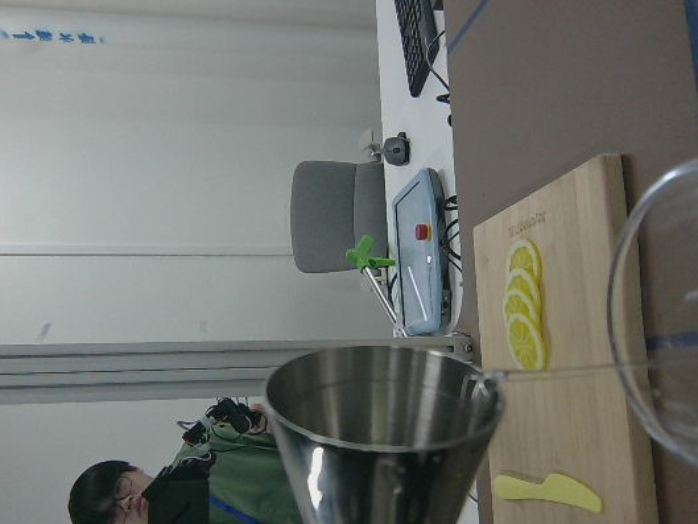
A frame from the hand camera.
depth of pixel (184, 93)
2.75 m.
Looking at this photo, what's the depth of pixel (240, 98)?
2.80 m.
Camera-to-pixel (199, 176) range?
2.69 m.
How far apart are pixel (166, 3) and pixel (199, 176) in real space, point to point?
0.70 m.
